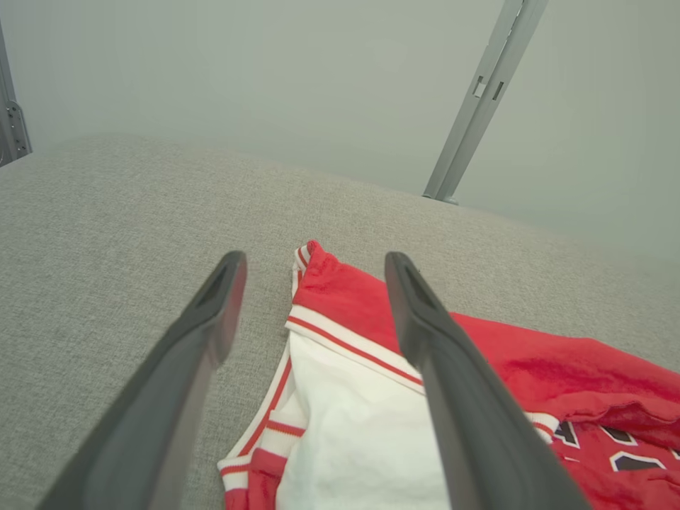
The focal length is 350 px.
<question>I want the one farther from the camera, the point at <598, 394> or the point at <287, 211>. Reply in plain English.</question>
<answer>The point at <287, 211> sits farther back.</answer>
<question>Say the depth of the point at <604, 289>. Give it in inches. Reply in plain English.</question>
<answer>It's about 14.9 inches away.</answer>
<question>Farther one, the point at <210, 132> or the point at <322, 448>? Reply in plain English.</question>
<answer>The point at <210, 132>, it's more distant.</answer>
